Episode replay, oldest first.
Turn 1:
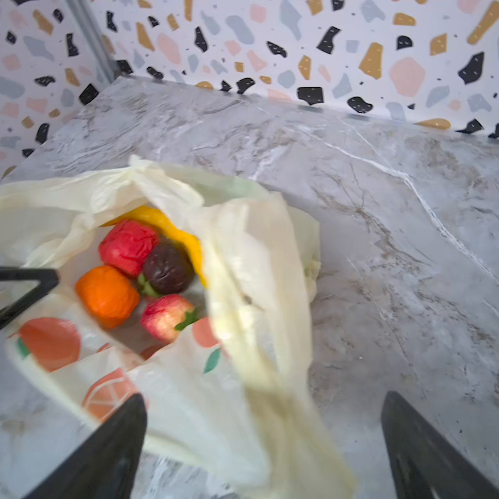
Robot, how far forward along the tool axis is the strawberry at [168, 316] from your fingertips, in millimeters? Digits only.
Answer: 180
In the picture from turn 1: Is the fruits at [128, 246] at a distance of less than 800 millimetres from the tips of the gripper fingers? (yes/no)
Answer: yes
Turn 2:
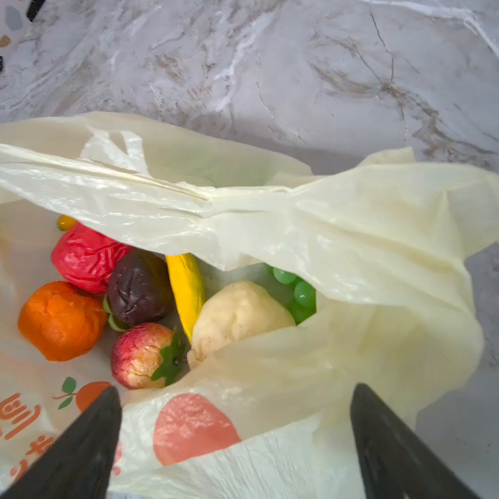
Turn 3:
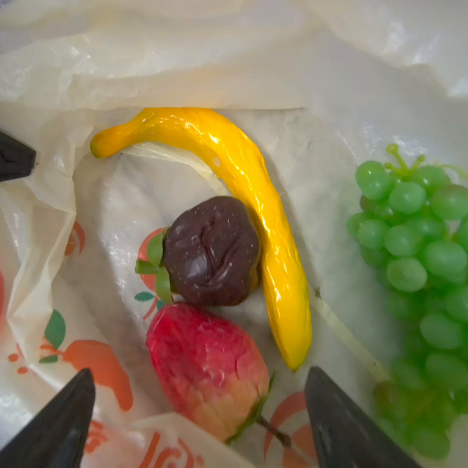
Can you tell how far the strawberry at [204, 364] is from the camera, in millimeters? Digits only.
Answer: 121
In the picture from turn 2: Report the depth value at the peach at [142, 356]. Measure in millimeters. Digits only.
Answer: 225
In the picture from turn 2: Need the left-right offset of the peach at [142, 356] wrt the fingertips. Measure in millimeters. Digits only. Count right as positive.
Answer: -72
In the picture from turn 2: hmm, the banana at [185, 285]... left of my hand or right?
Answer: left
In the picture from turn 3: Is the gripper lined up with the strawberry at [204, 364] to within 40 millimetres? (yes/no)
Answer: yes
